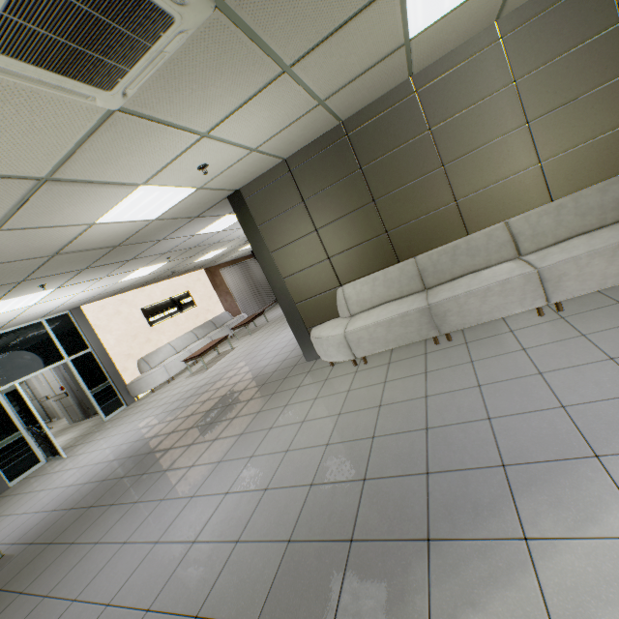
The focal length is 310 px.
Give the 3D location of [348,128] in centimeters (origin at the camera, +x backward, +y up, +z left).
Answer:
(-442, 259, -56)

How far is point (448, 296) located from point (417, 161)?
1.94 m

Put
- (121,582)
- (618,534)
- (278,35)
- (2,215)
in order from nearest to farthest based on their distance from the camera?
(618,534)
(278,35)
(121,582)
(2,215)

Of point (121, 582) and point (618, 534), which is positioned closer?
point (618, 534)

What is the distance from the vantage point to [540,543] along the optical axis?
1.56 meters

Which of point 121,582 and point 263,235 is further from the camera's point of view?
point 263,235

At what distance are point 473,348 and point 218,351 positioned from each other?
8967mm

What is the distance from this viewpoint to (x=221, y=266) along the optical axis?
50.9 ft

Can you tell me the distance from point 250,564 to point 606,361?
10.4 feet

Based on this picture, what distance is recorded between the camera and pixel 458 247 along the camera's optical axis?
4.29 m

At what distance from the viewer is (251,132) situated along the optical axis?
3459 millimetres

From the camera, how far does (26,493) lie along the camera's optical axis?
19.3 ft

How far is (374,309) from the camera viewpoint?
15.5 ft

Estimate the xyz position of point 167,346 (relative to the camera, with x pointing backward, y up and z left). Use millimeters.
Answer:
(-11086, -1334, 5075)

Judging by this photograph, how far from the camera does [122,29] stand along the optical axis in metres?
1.60

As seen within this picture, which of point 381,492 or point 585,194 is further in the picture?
point 585,194

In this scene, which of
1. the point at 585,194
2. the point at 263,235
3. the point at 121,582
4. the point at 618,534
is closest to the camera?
the point at 618,534

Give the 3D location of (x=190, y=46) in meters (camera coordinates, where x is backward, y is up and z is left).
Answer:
(-1.97, 1.67, 0.76)

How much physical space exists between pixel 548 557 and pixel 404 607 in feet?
2.44

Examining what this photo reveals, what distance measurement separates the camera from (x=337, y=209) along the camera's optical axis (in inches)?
190

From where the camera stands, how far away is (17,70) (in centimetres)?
155

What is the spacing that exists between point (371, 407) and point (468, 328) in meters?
1.85

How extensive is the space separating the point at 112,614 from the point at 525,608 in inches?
110
